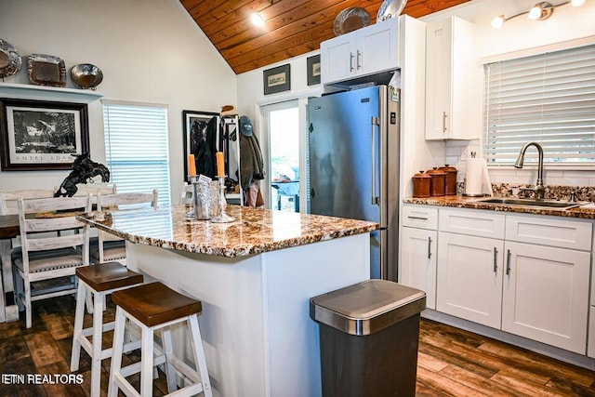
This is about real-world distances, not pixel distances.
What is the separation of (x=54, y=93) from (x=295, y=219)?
3.29m

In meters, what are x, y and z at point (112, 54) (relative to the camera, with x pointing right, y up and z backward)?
(-1.98, 1.54, -4.39)

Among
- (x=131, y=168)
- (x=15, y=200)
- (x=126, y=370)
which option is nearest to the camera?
(x=126, y=370)

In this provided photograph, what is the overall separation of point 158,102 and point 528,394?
14.4 feet

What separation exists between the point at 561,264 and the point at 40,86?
4462mm

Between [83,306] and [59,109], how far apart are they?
2560mm

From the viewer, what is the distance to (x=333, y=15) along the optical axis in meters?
3.79

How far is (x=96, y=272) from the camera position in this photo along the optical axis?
2.21 metres

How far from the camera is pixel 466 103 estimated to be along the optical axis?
3.21 m

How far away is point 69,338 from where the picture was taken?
9.24ft

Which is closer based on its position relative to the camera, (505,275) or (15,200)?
(505,275)

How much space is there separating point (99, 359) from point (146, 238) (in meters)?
0.83

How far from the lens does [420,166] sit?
328cm

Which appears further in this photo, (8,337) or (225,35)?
(225,35)

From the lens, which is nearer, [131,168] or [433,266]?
[433,266]

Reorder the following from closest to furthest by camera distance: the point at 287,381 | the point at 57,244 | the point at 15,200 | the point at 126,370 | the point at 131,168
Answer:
the point at 287,381 → the point at 126,370 → the point at 57,244 → the point at 15,200 → the point at 131,168

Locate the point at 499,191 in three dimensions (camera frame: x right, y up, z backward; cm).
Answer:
(155, 5, -314)

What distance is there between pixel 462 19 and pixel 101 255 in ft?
11.0

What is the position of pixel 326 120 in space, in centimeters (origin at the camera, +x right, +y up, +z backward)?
(24, 65, -344)

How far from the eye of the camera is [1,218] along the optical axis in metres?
3.35

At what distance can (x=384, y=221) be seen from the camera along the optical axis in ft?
10.3

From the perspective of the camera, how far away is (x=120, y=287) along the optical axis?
208 centimetres

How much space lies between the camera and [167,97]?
15.8 ft
